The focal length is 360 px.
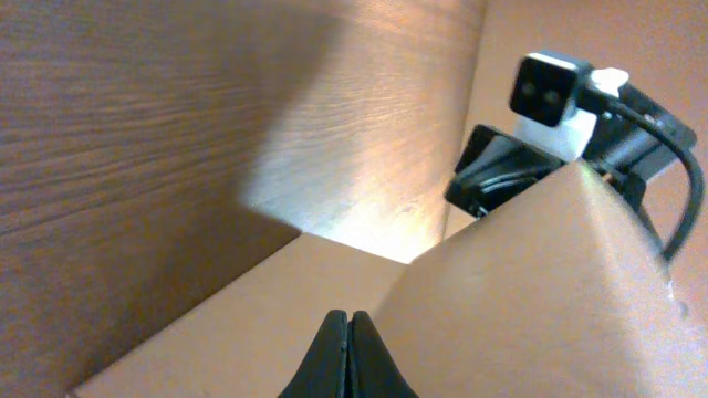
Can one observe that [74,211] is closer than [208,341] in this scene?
Yes

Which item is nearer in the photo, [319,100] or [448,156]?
[319,100]

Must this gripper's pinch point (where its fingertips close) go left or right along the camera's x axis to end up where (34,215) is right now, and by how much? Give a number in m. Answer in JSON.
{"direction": "left", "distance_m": 0.123}

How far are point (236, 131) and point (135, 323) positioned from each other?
0.397 feet

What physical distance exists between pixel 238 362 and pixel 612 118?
31.5cm

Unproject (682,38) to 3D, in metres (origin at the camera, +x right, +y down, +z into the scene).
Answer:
(0.671, -0.333, 0.731)

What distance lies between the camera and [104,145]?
15.4 cm

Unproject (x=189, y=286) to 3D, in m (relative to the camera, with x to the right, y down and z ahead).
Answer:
(-0.100, 0.053, 0.216)

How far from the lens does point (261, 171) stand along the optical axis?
0.253 meters

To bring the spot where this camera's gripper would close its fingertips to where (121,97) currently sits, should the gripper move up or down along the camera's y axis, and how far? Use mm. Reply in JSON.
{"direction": "up", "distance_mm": 79}

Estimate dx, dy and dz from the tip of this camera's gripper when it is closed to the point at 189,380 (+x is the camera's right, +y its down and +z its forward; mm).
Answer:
(-79, 53, 76)

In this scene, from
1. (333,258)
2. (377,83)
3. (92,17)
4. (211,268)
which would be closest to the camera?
(92,17)

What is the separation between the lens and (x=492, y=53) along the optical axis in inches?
34.62

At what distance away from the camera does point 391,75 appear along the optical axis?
42.3cm

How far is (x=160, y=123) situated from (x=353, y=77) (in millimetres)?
205

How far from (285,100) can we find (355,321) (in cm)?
20.9

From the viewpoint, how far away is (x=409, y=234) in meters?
0.672

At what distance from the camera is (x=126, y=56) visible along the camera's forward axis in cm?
15.4

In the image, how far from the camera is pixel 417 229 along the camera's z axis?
0.717 meters

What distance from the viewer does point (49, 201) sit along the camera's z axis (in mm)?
140

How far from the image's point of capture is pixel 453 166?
3.009 feet

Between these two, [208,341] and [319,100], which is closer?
[208,341]

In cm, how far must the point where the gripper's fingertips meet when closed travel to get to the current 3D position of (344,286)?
16.4

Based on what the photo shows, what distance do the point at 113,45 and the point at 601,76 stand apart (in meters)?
0.290

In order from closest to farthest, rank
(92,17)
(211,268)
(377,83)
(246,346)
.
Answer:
(92,17) → (246,346) → (211,268) → (377,83)

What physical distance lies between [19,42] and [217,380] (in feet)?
0.516

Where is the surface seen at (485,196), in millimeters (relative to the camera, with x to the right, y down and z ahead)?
(86, -3, 238)
